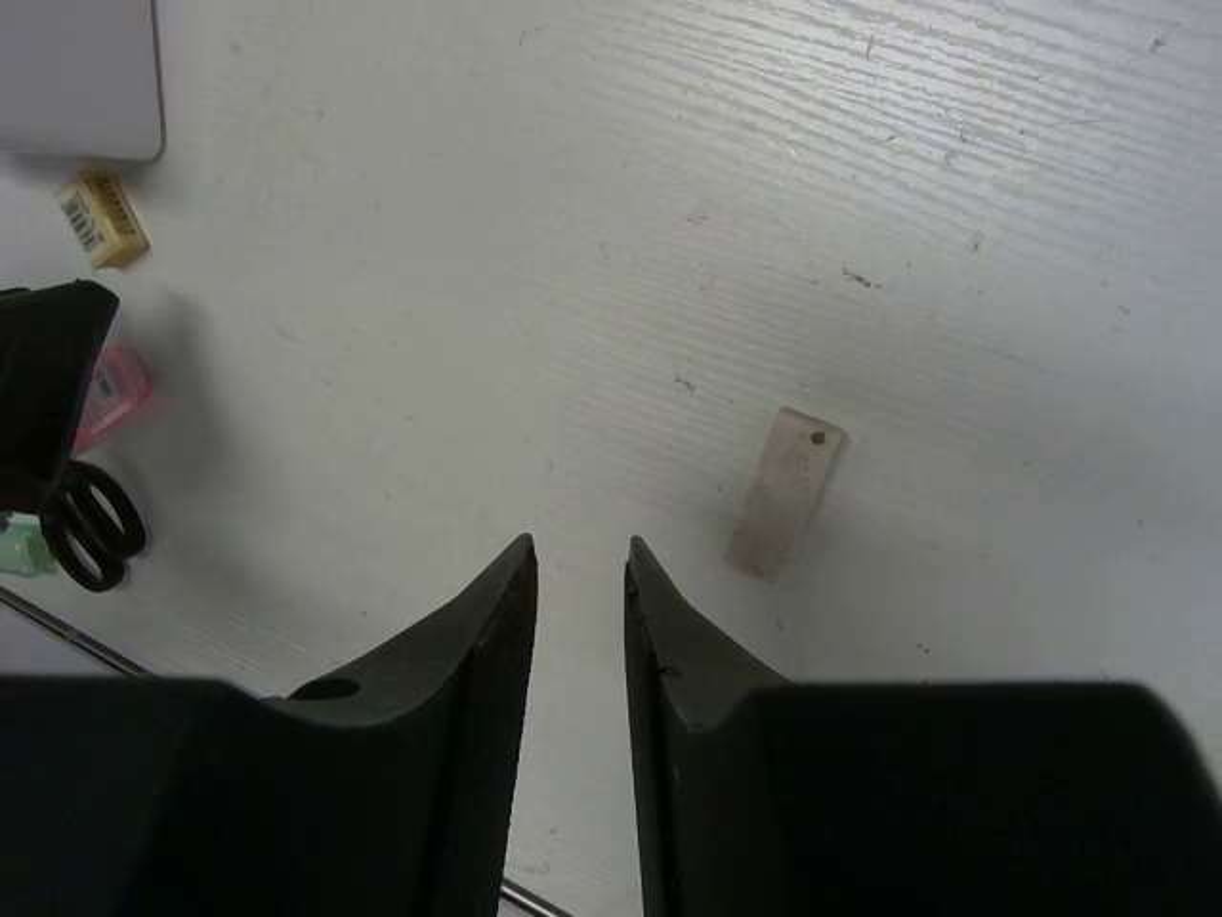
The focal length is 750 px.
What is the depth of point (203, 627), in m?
0.363
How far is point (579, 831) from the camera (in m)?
0.316
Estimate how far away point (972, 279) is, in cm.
20.5
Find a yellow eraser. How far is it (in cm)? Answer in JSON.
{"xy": [102, 218], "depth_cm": 29.2}
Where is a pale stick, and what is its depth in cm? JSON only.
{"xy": [783, 493], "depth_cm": 23.1}
